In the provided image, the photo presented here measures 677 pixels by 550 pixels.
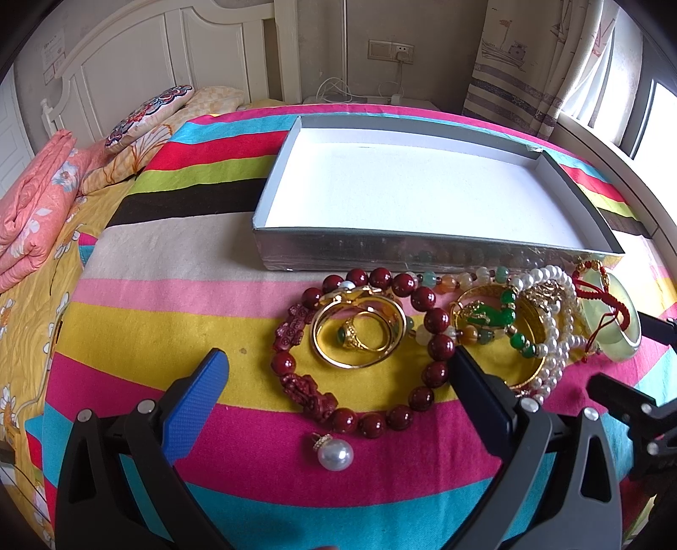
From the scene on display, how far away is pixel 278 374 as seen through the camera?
0.338 ft

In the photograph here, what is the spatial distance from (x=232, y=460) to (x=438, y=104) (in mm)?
1219

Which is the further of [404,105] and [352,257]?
[404,105]

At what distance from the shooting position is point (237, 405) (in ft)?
0.334

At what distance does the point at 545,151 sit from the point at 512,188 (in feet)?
0.334

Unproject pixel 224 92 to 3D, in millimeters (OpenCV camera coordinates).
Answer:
(-416, -685, 716)

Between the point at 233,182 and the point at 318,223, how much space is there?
0.333ft

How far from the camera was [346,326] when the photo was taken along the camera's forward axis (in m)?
0.114

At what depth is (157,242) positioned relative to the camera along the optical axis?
163mm

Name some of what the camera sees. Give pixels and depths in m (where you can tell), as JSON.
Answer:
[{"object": "dark red bead bracelet", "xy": [427, 334]}, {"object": "green-stone gold ring", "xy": [353, 336]}, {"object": "striped bedspread", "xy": [169, 313], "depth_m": 0.128}]

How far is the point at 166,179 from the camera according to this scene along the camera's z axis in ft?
0.718

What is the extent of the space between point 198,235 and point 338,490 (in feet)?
0.575

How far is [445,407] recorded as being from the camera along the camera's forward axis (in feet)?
0.329

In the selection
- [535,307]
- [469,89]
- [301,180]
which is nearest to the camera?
[535,307]

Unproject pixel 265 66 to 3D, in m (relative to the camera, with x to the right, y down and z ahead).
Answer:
(-0.272, -0.802, 0.714)

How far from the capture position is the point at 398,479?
0.270 ft

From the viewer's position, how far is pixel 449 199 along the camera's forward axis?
18.3cm

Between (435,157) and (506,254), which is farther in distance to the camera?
(435,157)
